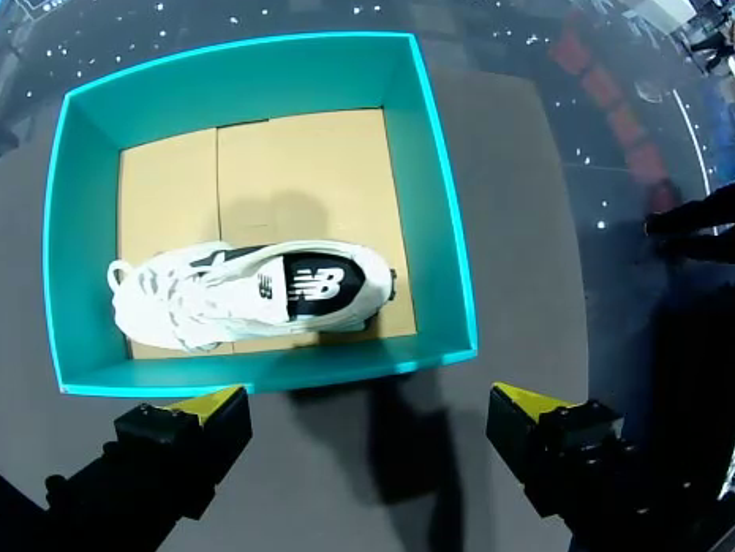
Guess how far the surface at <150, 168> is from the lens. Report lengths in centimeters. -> 34.2 cm
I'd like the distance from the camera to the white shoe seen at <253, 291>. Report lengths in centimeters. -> 26.3 cm
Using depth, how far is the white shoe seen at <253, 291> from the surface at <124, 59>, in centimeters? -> 47.4 cm
